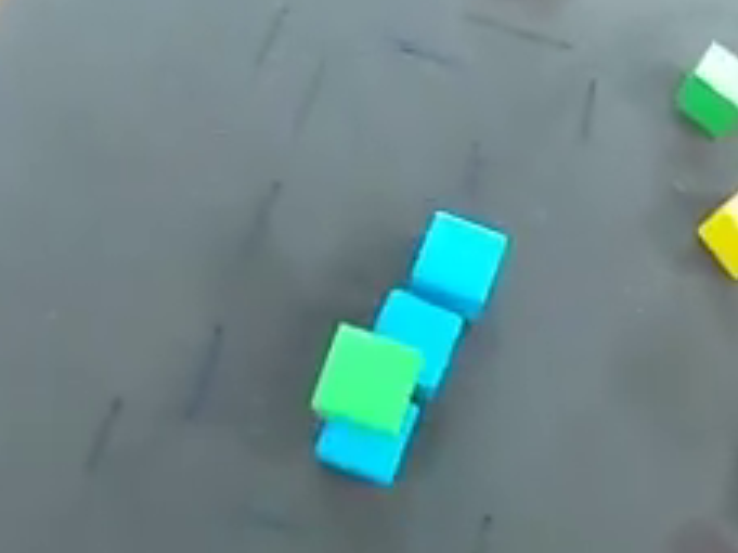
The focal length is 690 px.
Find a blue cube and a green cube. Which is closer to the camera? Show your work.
Blue cube: at (460, 261), depth ~ 26.0 cm
Green cube: at (372, 372), depth ~ 22.4 cm
Depths: 22.4 < 26.0
Answer: green cube
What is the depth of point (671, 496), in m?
0.266
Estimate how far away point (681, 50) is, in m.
0.308
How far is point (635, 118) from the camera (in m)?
0.300
